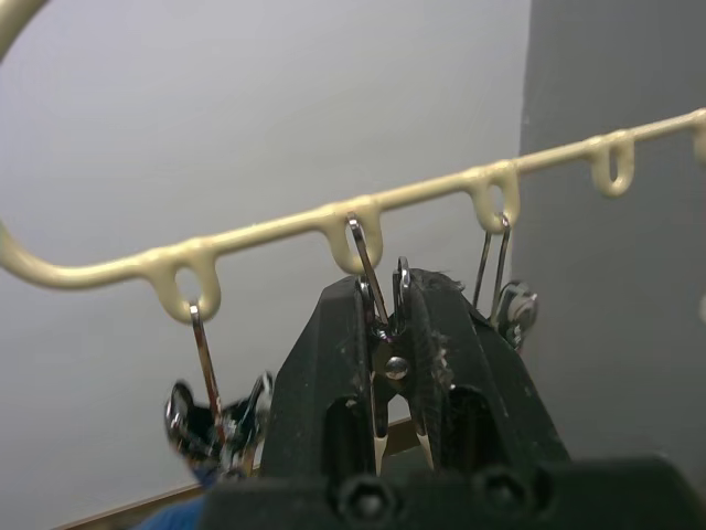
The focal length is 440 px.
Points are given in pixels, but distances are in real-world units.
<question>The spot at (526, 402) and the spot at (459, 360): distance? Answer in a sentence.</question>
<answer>The straight-line distance between the spot at (526, 402) and the spot at (459, 360) is 0.011m.</answer>
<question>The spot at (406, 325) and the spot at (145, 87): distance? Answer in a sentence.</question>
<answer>The straight-line distance between the spot at (406, 325) and the spot at (145, 87) is 0.714m.</answer>
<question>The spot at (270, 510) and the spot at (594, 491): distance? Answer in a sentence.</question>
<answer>The straight-line distance between the spot at (270, 510) and the spot at (594, 491) is 0.034m.</answer>
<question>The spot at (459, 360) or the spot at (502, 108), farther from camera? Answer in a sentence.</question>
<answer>Depth comparison of the spot at (459, 360) and the spot at (502, 108): the farther is the spot at (502, 108).</answer>
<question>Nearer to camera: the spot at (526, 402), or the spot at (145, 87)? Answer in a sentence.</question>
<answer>In the comparison between the spot at (526, 402) and the spot at (145, 87), the closer to the camera is the spot at (526, 402).</answer>
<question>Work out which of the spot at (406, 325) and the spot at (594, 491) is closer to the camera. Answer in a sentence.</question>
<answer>Between the spot at (594, 491) and the spot at (406, 325), the nearer to the camera turns out to be the spot at (594, 491).</answer>
